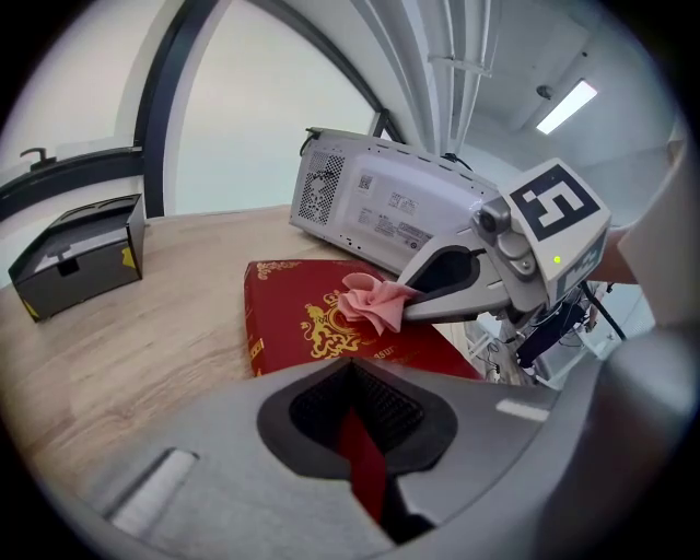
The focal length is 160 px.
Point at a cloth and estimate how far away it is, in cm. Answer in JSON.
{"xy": [372, 303], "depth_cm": 14.9}
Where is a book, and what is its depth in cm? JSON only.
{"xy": [287, 307], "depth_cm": 14.0}
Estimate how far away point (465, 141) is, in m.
2.068
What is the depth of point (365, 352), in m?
0.132
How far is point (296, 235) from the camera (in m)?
0.408
